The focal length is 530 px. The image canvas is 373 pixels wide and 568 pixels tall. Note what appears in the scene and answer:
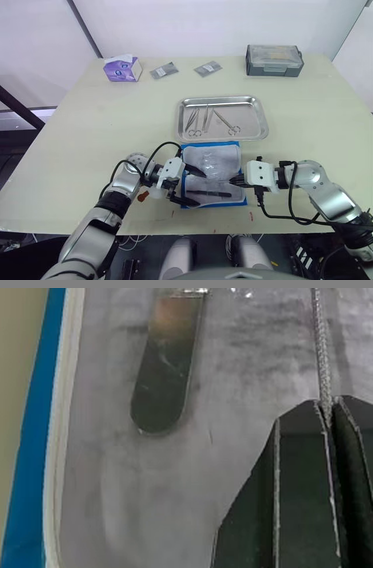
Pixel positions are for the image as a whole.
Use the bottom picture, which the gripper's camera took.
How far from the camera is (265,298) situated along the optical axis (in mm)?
122

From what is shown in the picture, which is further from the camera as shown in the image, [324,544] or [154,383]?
[154,383]

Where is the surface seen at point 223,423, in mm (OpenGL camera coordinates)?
(8, 1, -115)

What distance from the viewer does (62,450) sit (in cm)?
11.3

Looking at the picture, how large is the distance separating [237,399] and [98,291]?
4.2 centimetres

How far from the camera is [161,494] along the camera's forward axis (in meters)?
0.111

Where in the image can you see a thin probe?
(317, 331)

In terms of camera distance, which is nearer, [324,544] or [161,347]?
[324,544]

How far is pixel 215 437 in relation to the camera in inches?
4.50

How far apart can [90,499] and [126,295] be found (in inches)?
1.89

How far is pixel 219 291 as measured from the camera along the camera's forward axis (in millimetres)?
124

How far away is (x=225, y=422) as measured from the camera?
11.5cm

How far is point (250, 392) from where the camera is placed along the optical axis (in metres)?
0.116

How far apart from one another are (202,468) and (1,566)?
4.3 centimetres

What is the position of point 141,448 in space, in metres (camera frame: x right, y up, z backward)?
(-0.009, -0.004, -0.114)

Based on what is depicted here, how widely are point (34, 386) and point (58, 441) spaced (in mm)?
19

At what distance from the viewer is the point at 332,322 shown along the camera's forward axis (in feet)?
0.394
